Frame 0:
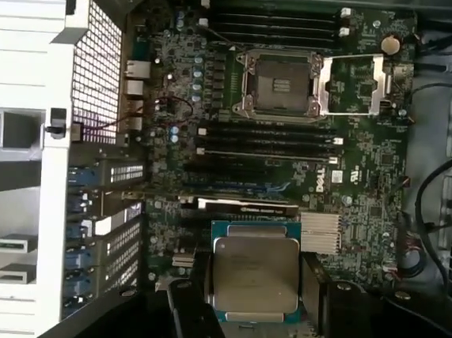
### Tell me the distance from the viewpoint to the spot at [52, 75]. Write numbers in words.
twenty centimetres

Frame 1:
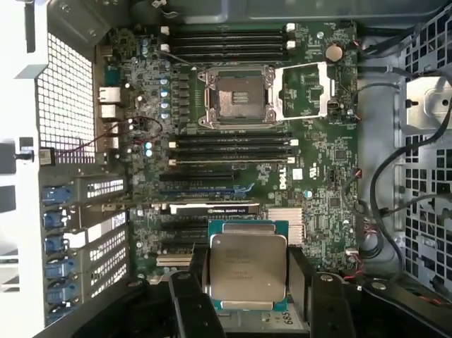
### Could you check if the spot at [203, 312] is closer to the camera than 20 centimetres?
yes

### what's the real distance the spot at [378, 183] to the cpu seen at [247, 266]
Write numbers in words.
twenty-eight centimetres

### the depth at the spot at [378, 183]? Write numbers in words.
thirty-six centimetres

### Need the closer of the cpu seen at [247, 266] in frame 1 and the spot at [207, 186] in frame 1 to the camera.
the cpu seen at [247, 266] in frame 1

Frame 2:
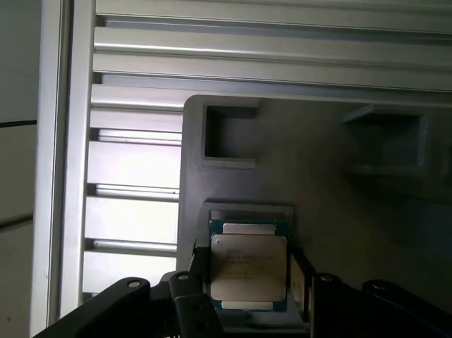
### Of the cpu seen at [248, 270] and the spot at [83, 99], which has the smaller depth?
the cpu seen at [248, 270]

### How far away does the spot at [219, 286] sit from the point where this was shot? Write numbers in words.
sixteen centimetres

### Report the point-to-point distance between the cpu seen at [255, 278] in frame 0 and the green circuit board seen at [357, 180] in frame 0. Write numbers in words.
twenty-three centimetres

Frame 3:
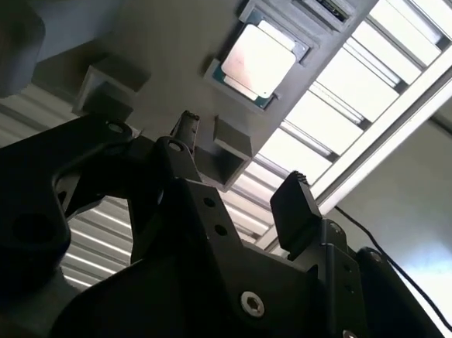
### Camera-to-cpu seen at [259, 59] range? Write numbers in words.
twenty-one centimetres

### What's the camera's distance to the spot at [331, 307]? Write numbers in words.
seven centimetres

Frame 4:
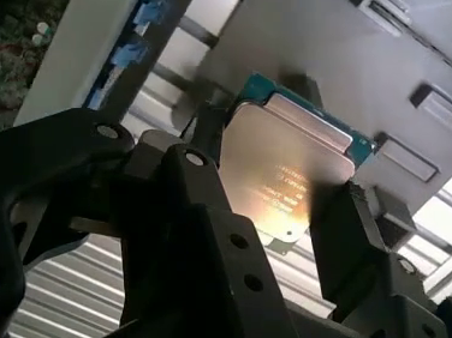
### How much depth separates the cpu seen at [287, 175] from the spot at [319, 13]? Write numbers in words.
eighteen centimetres

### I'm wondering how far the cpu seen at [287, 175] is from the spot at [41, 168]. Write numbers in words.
seven centimetres

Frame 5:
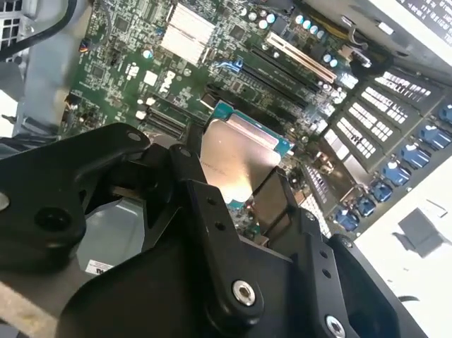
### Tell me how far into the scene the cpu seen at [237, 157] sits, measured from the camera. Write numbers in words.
fourteen centimetres

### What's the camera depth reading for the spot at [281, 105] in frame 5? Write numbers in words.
thirty-three centimetres

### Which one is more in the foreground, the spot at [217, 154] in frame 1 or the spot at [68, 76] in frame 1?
the spot at [68, 76] in frame 1

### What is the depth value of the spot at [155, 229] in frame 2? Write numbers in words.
twenty centimetres

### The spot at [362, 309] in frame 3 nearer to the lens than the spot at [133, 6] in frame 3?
yes

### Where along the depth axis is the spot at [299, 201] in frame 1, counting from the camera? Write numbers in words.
thirty-four centimetres

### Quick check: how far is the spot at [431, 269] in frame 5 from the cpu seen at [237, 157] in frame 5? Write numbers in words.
fifty-eight centimetres

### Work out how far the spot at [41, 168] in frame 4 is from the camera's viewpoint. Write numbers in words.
nine centimetres

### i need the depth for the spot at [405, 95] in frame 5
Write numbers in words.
twenty-five centimetres

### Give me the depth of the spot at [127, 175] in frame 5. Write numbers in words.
ten centimetres

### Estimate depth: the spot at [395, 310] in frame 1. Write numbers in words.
nine centimetres

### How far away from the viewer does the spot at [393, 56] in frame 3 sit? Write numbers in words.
twenty-three centimetres

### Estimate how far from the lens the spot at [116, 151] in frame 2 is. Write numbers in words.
twenty centimetres

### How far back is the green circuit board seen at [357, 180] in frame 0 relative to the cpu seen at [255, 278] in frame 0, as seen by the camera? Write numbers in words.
nineteen centimetres

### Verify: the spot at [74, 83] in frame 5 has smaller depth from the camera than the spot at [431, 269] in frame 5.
yes

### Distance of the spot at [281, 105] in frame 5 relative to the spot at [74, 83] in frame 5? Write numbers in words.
twenty-four centimetres

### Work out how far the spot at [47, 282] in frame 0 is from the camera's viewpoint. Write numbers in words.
twenty centimetres

